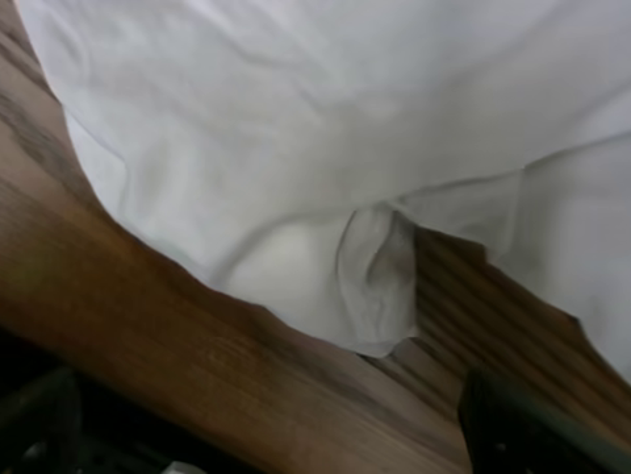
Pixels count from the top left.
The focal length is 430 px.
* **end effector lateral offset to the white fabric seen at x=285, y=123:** 5 mm to the right
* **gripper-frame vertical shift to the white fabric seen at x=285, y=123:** 43 mm up
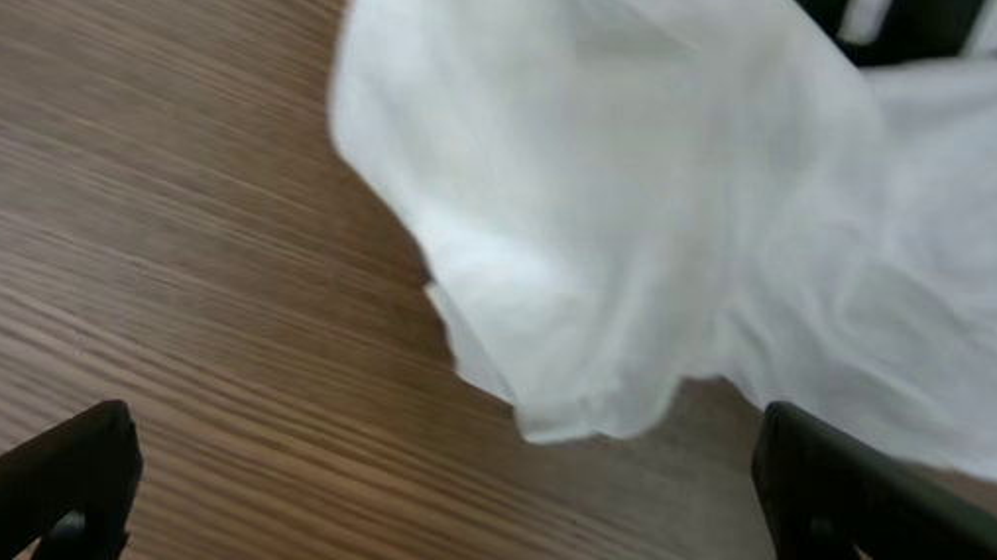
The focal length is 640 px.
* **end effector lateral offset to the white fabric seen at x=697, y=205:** 79 mm to the right
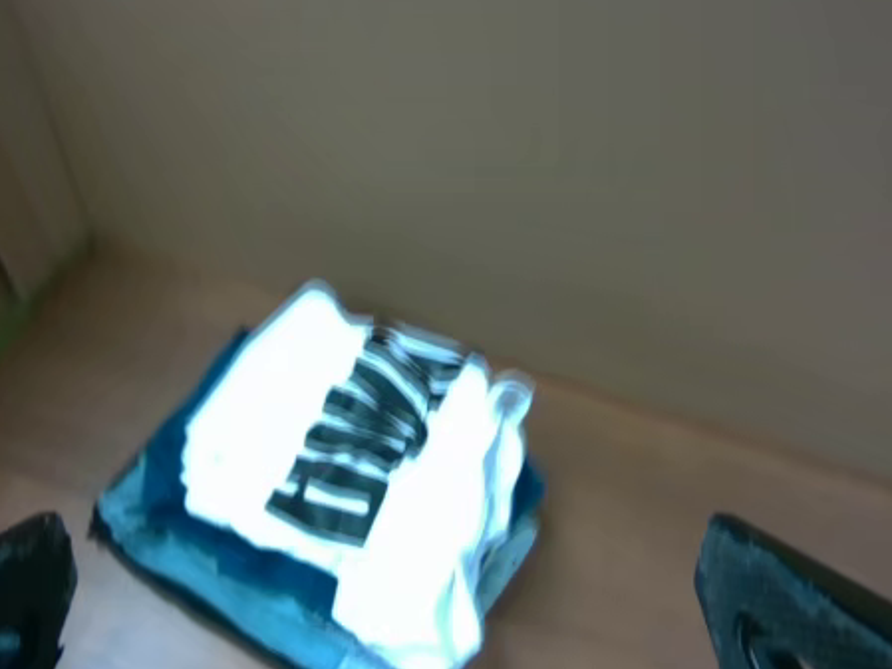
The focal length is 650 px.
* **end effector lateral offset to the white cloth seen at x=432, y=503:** 27 mm to the right
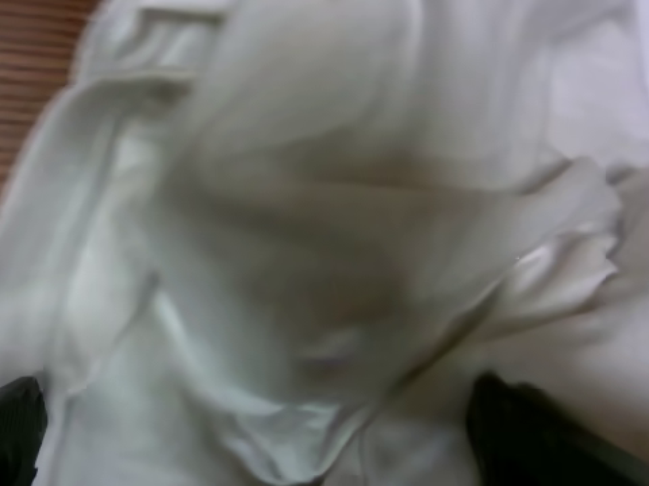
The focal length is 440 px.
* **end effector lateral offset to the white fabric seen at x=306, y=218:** 12 mm to the right
